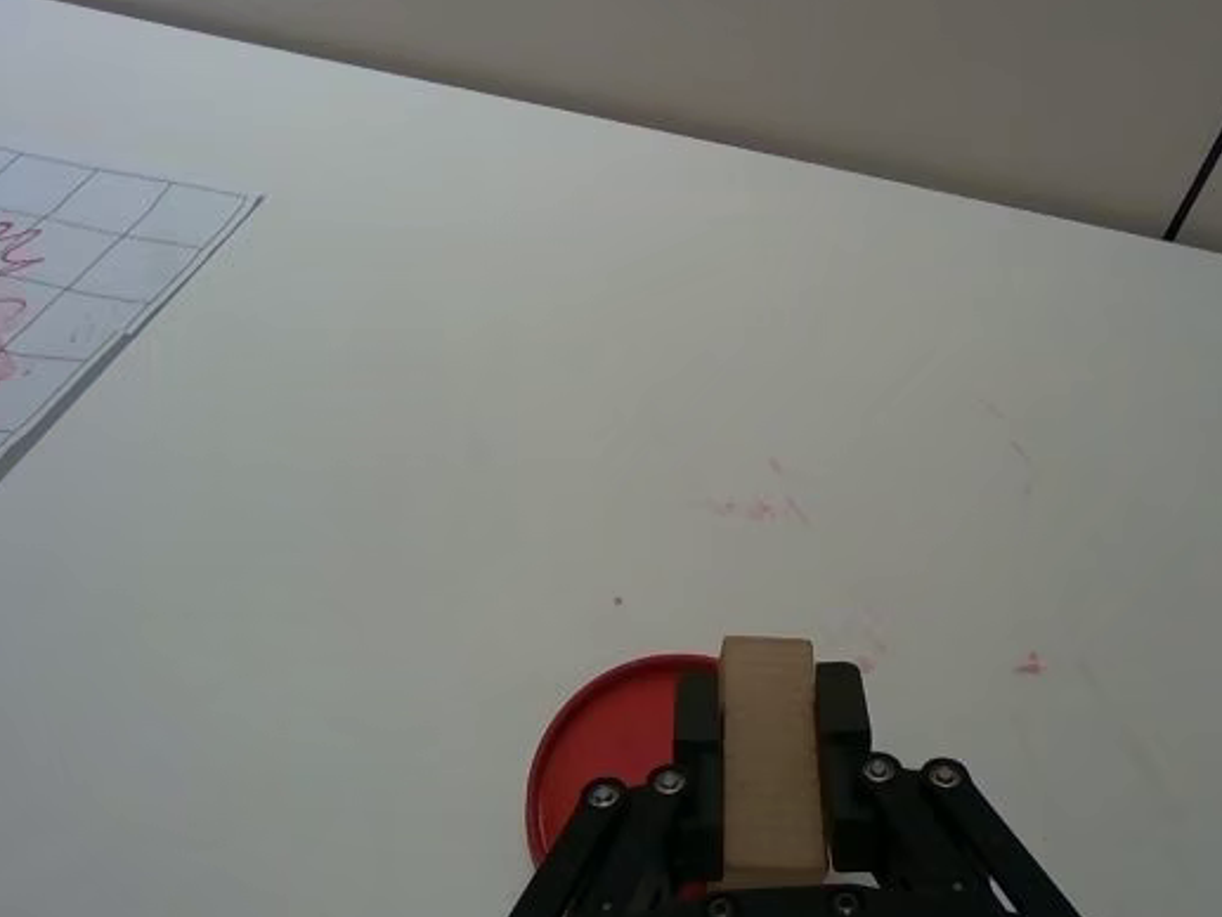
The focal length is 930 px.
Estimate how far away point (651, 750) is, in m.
0.198
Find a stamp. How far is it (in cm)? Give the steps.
Pixel: (767, 752)
Edge pixels: (724, 762), (819, 762)
Apparent size = 819 − 724 = 95 px
Actual size ≈ 1.6 cm
Distance from the camera = focal length × actual size / apparent size = 930 × 1.6 / 95 = 15.7 cm
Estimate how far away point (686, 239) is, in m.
0.330
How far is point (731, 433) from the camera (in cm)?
27.6
